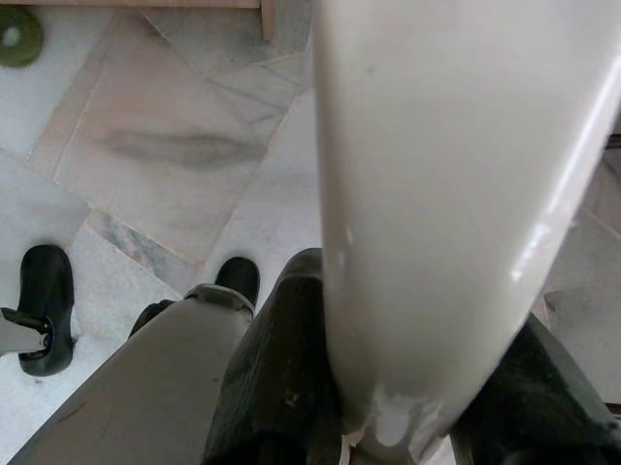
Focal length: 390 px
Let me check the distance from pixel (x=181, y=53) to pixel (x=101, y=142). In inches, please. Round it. 7
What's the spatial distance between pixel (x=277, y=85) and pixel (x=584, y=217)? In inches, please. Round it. 22
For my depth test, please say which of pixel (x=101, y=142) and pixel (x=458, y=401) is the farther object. pixel (x=101, y=142)
